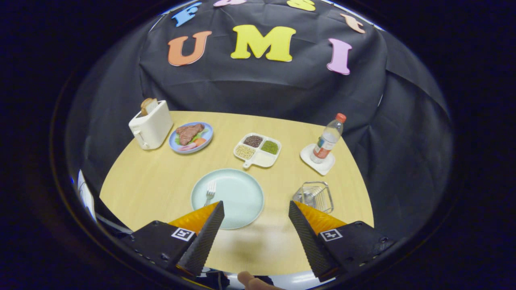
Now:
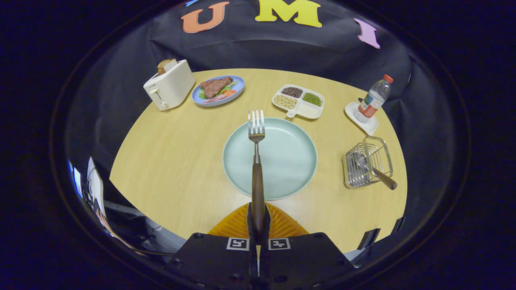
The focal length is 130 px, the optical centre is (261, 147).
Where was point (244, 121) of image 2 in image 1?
[210, 170]
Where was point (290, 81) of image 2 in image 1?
[254, 128]
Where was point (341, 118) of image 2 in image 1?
[295, 162]
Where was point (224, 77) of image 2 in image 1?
[197, 123]
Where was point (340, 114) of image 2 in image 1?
[294, 158]
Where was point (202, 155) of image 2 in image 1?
[177, 195]
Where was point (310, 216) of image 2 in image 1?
[262, 245]
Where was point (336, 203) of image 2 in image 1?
[285, 236]
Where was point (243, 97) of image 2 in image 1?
[211, 146]
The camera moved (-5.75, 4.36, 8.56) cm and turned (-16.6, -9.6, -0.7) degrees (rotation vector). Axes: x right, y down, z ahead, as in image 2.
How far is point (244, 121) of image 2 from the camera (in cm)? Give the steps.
Match in image 1: (210, 170)
Lens distortion: too large to triangulate
Estimated depth ≈ 35.2 cm
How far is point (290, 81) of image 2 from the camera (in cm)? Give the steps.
Match in image 1: (254, 128)
Lens distortion: too large to triangulate
Estimated depth ≈ 47.0 cm
